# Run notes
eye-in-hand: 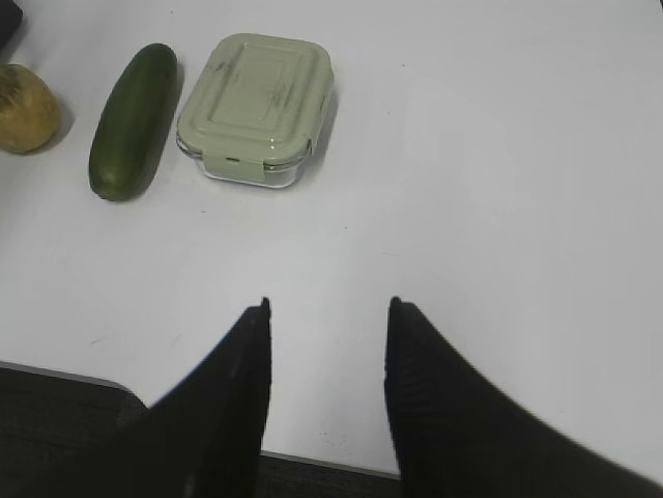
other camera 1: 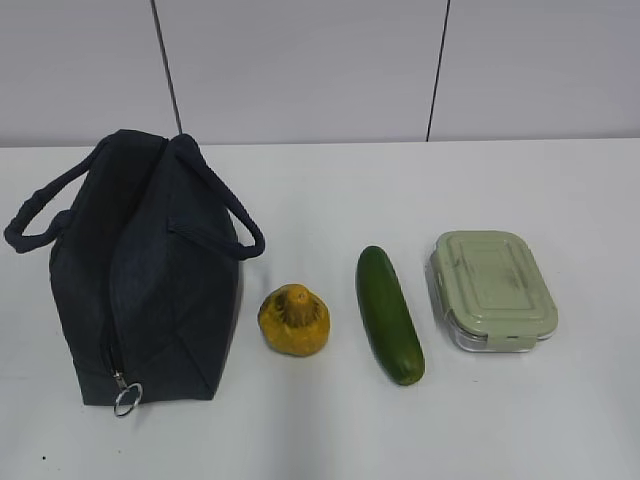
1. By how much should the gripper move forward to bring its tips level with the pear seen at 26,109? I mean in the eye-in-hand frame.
31.3 cm
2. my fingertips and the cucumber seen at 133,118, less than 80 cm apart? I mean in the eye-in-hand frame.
yes
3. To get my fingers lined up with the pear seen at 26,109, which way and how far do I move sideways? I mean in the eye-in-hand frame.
23.2 cm to the left
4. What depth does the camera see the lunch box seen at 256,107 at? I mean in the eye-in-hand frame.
39.6 cm
